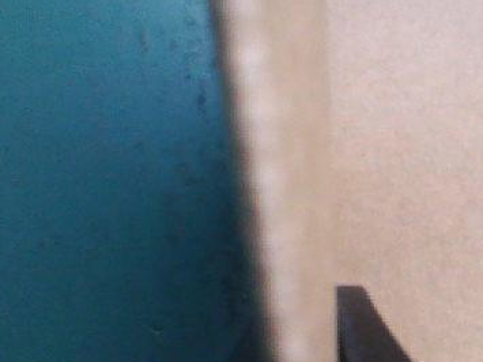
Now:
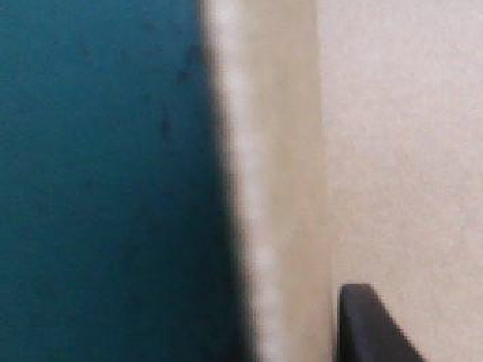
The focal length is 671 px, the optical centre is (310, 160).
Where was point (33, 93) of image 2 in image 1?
[103, 73]
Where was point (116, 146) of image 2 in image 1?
[166, 117]
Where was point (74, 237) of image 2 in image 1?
[129, 190]
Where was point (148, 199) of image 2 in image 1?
[190, 160]
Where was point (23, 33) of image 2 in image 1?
[99, 27]
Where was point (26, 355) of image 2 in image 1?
[85, 288]
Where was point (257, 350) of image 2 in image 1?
on the gripper
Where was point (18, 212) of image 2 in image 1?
[86, 169]
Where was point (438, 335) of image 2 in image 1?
[419, 280]
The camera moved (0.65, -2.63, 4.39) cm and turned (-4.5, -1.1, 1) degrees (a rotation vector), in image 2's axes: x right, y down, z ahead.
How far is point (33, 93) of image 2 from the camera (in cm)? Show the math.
Match in image 1: (103, 73)
Lens distortion: small
With the camera's turn undone = (103, 73) rotated by (4.5, 1.1, -1) degrees = (112, 23)
Disparity in x = 112 - 33 = 79 px
Pixels from centre = 112 - 310 = -198 px
Depth = (focal length * move right - pixels from centre * move ahead) / disparity = (671 * 0.65 - (-198) * 4.39) / 79 = (436.15 - (-869.22)) / 79 = 1305.37 / 79 = 16.5 cm
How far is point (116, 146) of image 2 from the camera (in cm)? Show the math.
Match in image 1: (166, 117)
Lens distortion: small
With the camera's turn undone = (166, 117) rotated by (4.5, 1.1, -1) degrees = (177, 66)
Disparity in y = 66 - 146 = -80 px
Pixels from centre = 66 - 160 = -94 px
Depth = (focal length * move down - pixels from centre * move ahead) / disparity = (671 * (-2.63) - (-94) * 4.39) / (-80) = (-1764.73 - (-412.66)) / (-80) = -1352.07 / (-80) = 16.9 cm
